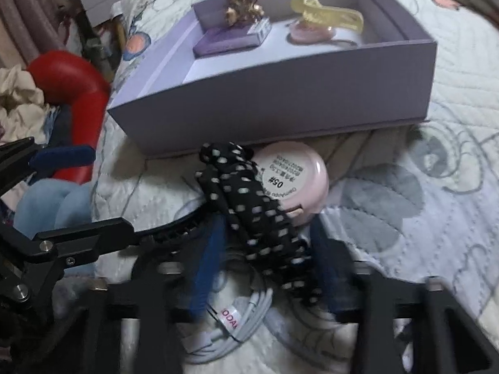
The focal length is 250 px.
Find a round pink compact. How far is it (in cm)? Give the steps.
Pixel: (293, 171)
Endpoints: (267, 146), (321, 207)
Span in pixels = √((321 − 267)² + (207 − 146)²) = 81 px
True span ≈ 4.8 cm
Depth = focal length × true span ÷ span in pixels = 250 × 4.8 ÷ 81 = 14.8 cm
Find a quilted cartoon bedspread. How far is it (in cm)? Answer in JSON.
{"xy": [481, 197], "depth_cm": 11.4}
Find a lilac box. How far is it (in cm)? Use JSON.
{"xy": [373, 79], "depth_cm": 12.5}
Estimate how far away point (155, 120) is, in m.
0.163
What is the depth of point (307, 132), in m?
0.161
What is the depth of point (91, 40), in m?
1.215
